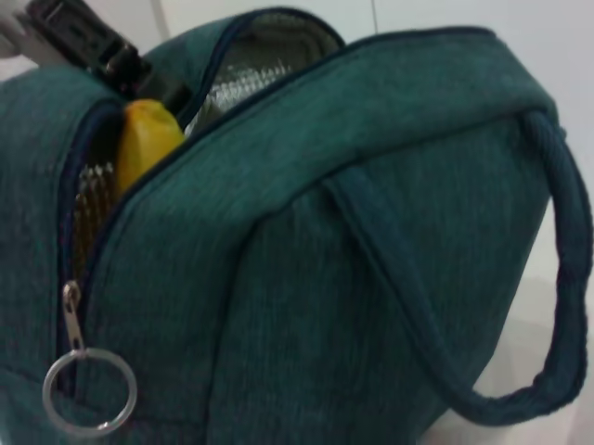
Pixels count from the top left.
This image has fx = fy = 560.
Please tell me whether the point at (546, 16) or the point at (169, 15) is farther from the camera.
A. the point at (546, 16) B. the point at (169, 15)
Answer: B. the point at (169, 15)
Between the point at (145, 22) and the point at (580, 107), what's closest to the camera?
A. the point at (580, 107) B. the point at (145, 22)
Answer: A. the point at (580, 107)
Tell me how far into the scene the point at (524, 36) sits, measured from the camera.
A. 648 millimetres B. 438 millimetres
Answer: B. 438 millimetres
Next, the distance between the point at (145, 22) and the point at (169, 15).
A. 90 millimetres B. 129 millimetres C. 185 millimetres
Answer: B. 129 millimetres
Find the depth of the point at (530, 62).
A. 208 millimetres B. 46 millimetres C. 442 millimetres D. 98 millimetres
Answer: C. 442 millimetres
